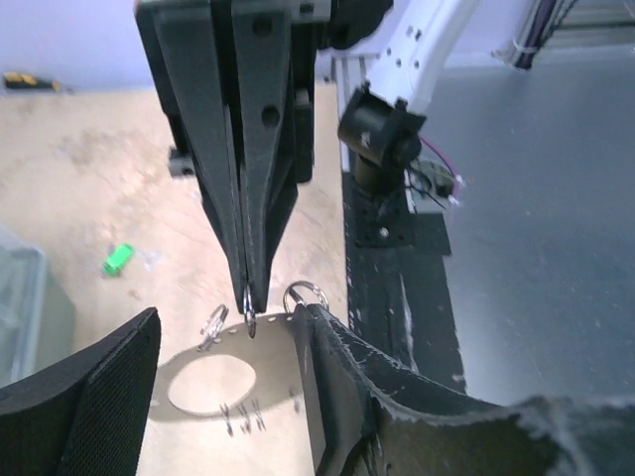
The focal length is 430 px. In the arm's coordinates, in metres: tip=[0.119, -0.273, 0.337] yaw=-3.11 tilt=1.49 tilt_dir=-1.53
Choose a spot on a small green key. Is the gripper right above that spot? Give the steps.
Small green key: at (115, 263)
Where the gripper would land: (292, 467)
Offset right in the picture ~ -0.213 m
Offset up in the picture ~ 0.237 m
Picture right, in the arm's axes = (cos(yaw), sin(yaw)) = (cos(-3.11), sin(-3.11)) = (-1.000, -0.032)
Picture up, in the arm's axes = (-sin(yaw), cos(yaw)) = (0.032, -1.000)
Move = offset right * picture right + offset up * picture up = -0.213 * (-1.000, -0.032) + 0.237 * (0.032, -1.000) = (0.221, -0.230) m
New position = tip + move = (0.119, -0.273) + (0.221, -0.230) = (0.340, -0.503) m
Length of the move = sqrt(0.221**2 + (-0.230)**2) = 0.319 m
Lined up (within 0.02 m)? 0.319 >= 0.02, so no
